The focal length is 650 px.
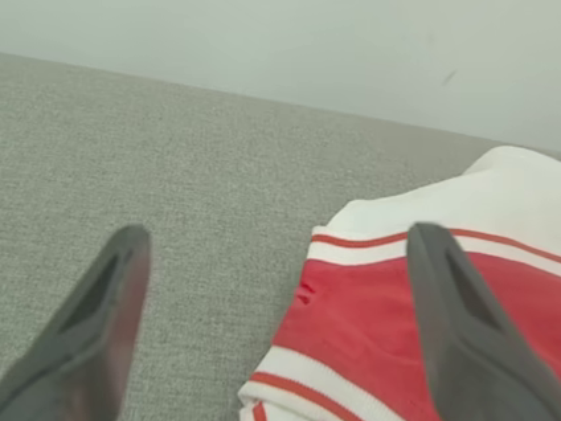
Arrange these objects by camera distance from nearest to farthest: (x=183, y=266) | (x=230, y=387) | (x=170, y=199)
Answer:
(x=230, y=387) < (x=183, y=266) < (x=170, y=199)

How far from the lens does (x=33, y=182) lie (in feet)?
1.029

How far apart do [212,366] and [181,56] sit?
1.535ft

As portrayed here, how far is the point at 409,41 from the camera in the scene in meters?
0.654

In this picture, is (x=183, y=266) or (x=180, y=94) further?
(x=180, y=94)

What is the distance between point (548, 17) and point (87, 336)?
675 mm

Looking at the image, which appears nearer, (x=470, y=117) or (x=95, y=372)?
(x=95, y=372)

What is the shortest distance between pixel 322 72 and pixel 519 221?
420 millimetres

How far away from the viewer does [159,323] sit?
250mm

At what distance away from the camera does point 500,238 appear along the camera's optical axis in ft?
0.839

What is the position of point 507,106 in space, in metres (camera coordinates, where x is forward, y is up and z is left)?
(0.693, 0.111, -0.244)

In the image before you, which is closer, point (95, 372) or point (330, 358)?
point (95, 372)

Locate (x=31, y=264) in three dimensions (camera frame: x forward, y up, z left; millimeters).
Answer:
(264, -22, 103)

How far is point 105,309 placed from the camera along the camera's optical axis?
0.284 feet

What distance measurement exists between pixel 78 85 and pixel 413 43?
358 mm

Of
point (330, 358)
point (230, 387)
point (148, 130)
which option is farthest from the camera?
point (148, 130)

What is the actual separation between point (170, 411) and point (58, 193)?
5.41 inches

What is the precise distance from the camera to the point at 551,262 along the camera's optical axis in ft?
0.865

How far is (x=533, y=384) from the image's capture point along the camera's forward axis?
7.5cm

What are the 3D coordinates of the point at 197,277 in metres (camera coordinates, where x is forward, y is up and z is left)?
(0.276, -0.029, 0.035)

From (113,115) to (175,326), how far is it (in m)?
0.194

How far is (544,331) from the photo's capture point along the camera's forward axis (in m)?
0.227

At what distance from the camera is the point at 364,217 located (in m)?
0.265
